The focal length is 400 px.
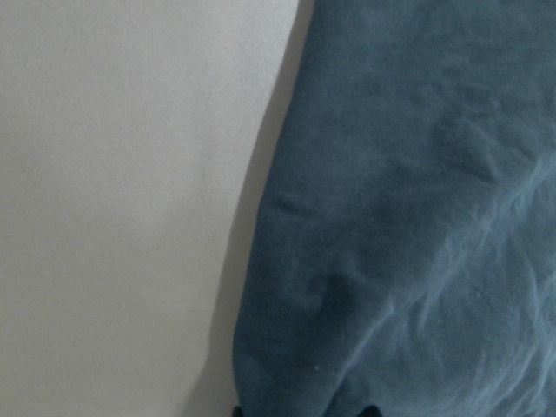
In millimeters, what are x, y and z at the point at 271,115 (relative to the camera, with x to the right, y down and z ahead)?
(-3, -37, 159)

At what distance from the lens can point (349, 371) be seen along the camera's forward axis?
0.156m

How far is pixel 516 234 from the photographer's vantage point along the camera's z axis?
0.659 ft

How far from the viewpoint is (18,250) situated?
0.423 feet

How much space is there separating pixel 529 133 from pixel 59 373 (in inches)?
9.08

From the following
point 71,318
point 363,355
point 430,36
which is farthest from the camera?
point 430,36

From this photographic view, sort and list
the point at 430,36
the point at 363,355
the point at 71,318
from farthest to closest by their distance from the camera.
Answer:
the point at 430,36 > the point at 363,355 > the point at 71,318

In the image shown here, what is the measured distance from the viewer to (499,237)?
0.637 ft

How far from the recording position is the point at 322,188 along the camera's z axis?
6.40 inches

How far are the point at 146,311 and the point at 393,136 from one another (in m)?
0.123

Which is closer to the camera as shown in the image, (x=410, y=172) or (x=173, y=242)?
(x=173, y=242)

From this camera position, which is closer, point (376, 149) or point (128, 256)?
point (128, 256)

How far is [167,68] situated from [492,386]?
201 mm

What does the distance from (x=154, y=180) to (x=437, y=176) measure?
12.0cm

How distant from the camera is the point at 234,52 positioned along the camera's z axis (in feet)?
0.499

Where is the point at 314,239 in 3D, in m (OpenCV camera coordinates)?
(0.014, 0.011, 0.159)

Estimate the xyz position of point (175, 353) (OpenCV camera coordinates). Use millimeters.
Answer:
(-38, 53, 151)

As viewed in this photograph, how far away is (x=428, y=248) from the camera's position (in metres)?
0.164

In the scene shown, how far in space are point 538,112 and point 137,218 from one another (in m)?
0.201

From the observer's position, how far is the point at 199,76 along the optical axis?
14.7cm

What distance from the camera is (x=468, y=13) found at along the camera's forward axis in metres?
0.192

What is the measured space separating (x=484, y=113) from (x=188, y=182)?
14.4cm

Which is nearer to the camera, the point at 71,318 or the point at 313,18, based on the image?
the point at 71,318
